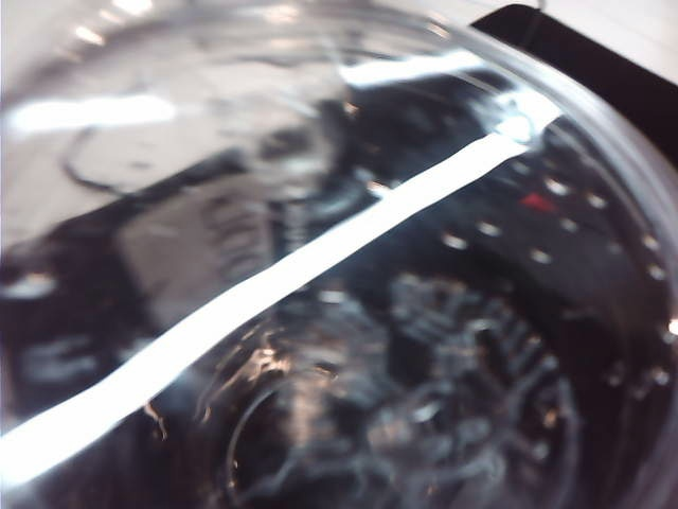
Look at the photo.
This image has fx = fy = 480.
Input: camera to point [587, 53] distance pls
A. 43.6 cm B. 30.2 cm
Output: B
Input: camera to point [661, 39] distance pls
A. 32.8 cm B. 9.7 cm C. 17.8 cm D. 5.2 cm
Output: A
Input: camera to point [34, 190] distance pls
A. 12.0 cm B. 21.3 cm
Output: B
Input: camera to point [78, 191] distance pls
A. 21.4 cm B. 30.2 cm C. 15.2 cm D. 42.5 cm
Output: A
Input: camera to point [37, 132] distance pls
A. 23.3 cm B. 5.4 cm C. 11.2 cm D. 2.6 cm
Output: A
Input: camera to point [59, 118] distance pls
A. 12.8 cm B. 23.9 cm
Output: B
